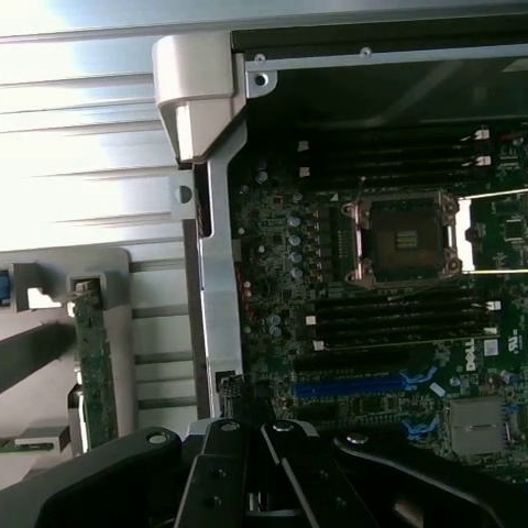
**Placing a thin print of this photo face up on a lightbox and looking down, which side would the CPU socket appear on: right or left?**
right

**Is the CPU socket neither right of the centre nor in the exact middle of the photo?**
no

